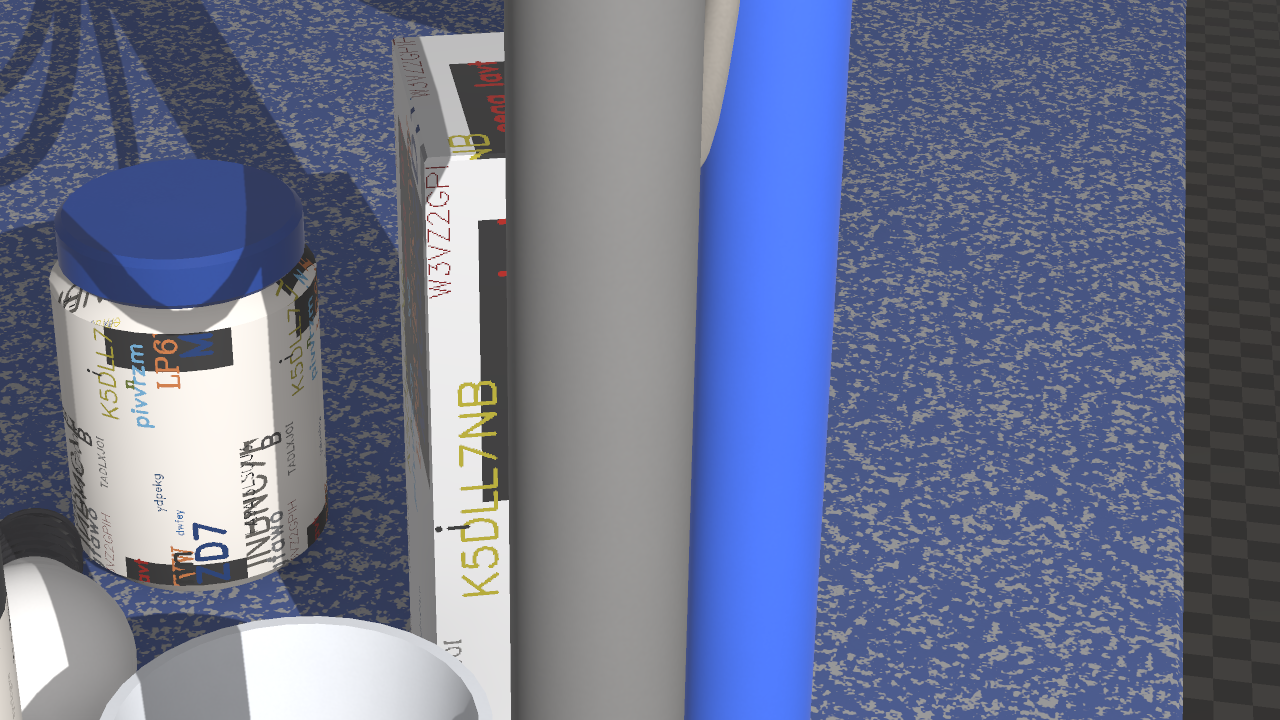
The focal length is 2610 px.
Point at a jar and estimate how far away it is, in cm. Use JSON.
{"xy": [190, 373], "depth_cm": 71.0}
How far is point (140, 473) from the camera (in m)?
0.73
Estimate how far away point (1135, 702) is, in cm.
71.2
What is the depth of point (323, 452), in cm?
76.3
